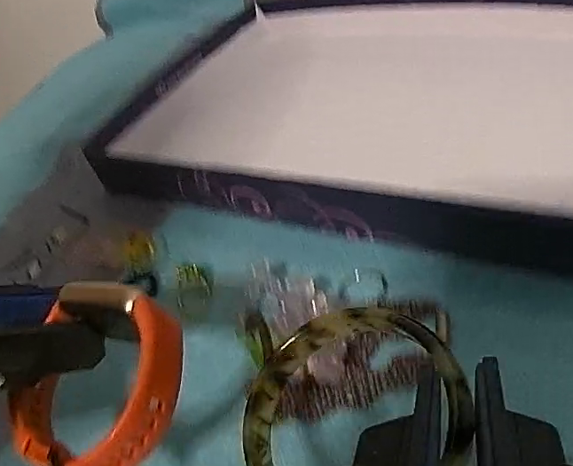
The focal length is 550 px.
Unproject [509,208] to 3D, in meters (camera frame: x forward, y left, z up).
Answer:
(0.158, -0.069, 0.008)

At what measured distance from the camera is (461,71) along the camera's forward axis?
0.910 feet

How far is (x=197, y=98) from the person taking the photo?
362mm

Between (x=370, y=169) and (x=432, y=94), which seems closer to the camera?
(x=370, y=169)

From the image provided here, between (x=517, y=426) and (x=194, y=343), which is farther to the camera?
(x=194, y=343)

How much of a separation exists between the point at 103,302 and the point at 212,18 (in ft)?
1.472

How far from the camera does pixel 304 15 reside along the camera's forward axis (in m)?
0.382

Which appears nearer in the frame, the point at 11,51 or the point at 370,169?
the point at 370,169

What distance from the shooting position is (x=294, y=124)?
0.298 metres

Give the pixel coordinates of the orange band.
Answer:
(148,384)

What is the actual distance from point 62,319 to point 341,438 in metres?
0.100

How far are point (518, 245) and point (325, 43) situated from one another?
244 mm

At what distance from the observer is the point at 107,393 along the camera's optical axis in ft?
0.702

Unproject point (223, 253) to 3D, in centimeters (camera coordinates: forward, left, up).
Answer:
(24.6, 2.9, -0.9)

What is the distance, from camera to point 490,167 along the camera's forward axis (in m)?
0.218

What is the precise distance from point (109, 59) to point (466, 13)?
15.81 inches

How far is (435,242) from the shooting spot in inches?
7.52

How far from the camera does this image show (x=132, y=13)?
623mm
